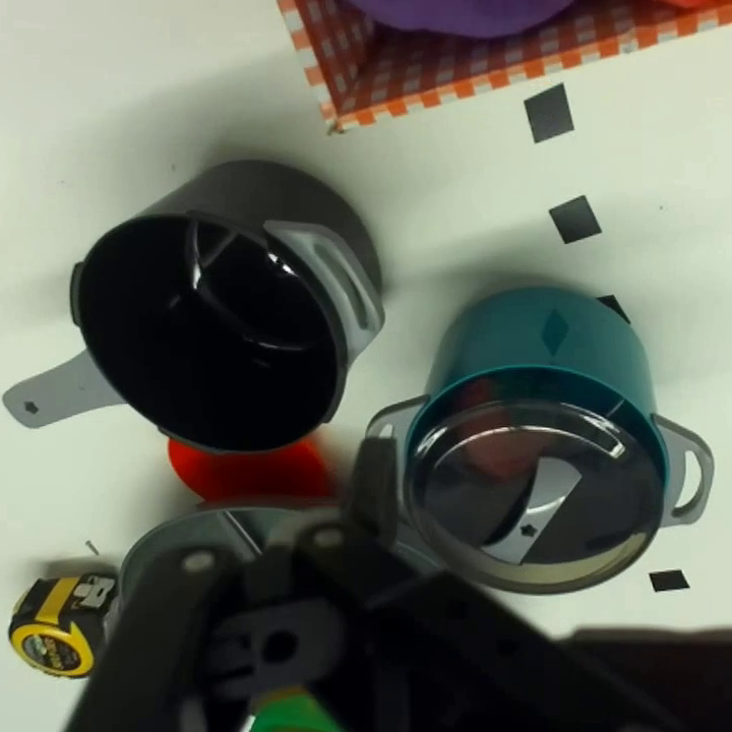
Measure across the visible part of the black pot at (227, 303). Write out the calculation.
Physical size: about 12.9 cm
Edge pixels: (157, 425), (298, 171)
Size in the image = sqrt((298 - 157)^2 + (425 - 171)^2) = 291 px
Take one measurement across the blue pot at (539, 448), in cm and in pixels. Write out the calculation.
Physical size: about 12.6 cm
Edge pixels: (409, 525), (648, 373)
Size in the image = sqrt((648 - 409)^2 + (525 - 373)^2) = 283 px
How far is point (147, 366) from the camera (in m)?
0.337
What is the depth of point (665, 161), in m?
0.321
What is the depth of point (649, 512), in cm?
32.0
